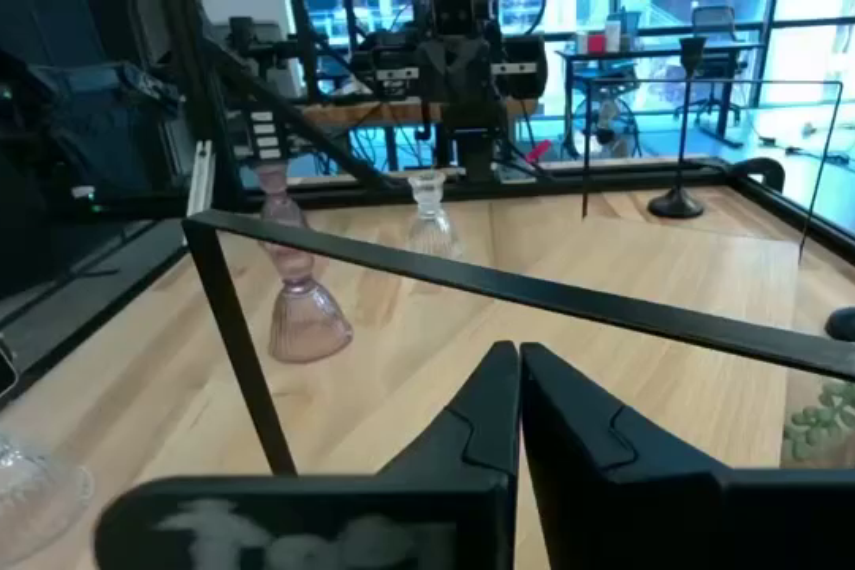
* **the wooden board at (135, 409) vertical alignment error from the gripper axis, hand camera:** Down: 6.1 inches
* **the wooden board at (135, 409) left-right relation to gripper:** Left
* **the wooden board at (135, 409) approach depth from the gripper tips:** 8.5 inches
